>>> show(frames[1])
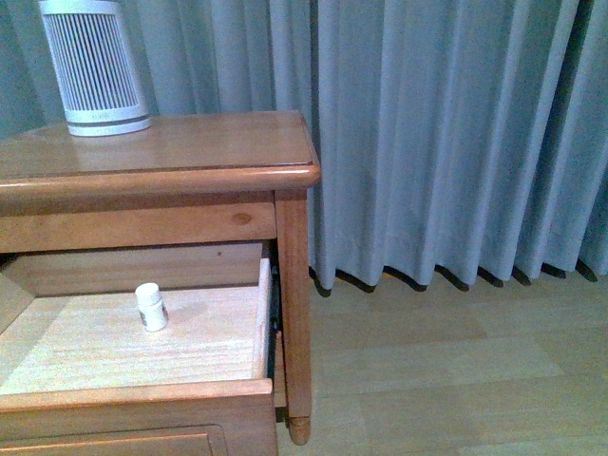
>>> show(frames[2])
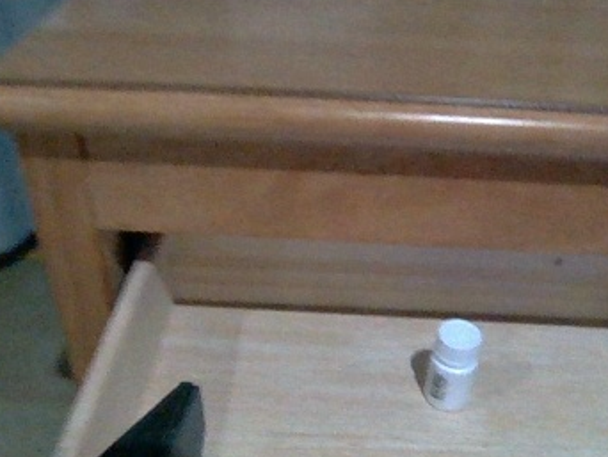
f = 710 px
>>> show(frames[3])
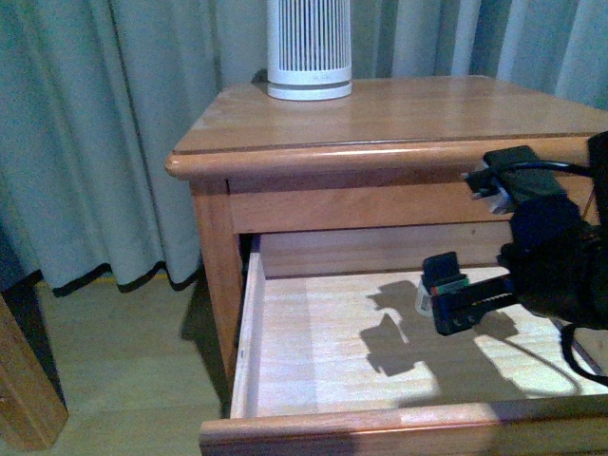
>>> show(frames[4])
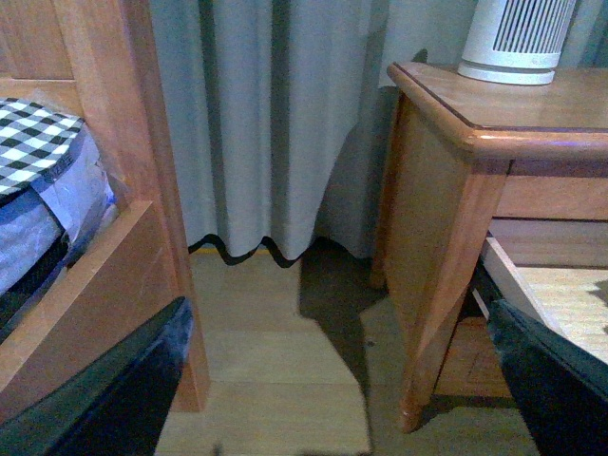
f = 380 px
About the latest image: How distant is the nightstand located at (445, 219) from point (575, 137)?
approx. 5.4 inches
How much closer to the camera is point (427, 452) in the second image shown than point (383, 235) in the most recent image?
14.0 inches
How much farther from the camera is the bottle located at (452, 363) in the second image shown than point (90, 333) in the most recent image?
4.3 inches
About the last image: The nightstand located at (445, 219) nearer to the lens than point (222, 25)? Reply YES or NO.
YES
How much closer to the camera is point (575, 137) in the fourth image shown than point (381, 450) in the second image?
2.6 inches
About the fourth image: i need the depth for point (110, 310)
approx. 12.8 inches
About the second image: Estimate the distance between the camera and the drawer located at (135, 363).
approx. 16.5 inches
